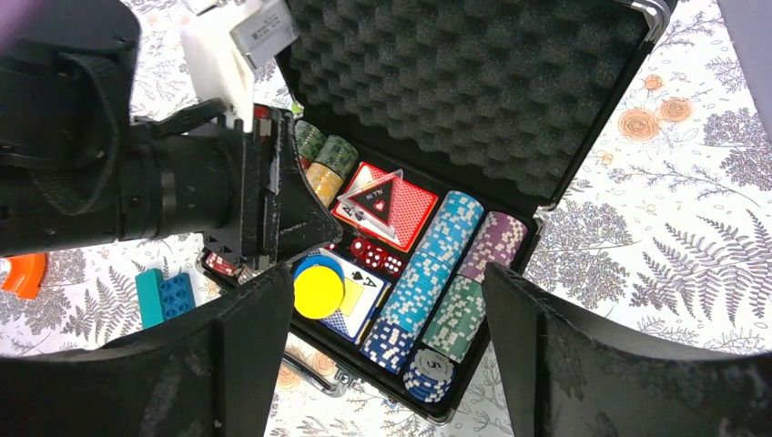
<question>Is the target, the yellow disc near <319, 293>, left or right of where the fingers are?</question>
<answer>Pretty sure it's left.</answer>
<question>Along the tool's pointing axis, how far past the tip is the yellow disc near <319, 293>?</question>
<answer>About 10.5 centimetres.</answer>
